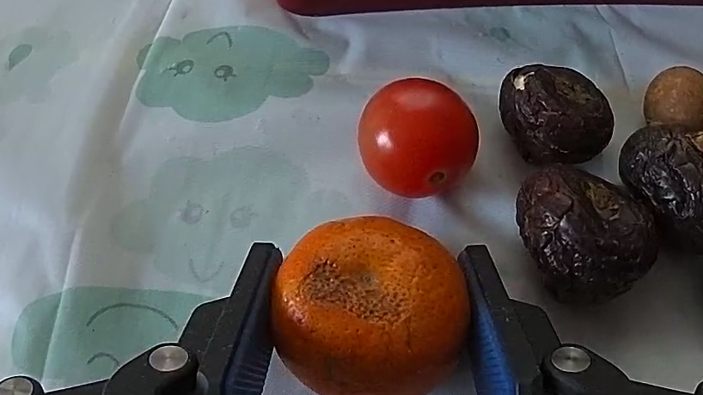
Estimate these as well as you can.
(1) Tap the small tan fruit located at [681, 99] on its left side, camera view. Does the small tan fruit located at [681, 99] end up farther or closer, relative to the small orange located at [366, 300]?
Solution: farther
(2) Which statement about distance from the camera is true: the small orange located at [366, 300] is nearer or the small tan fruit located at [681, 99] is nearer?
Solution: the small orange is nearer
(3) Should the camera pan right to bring the small tan fruit located at [681, 99] to the centre of the shot?
Solution: yes
(4) Assuming the small tan fruit located at [681, 99] and the small orange located at [366, 300] were identical in real size, which would cover more pixels, the small tan fruit located at [681, 99] or the small orange located at [366, 300]?
Solution: the small orange
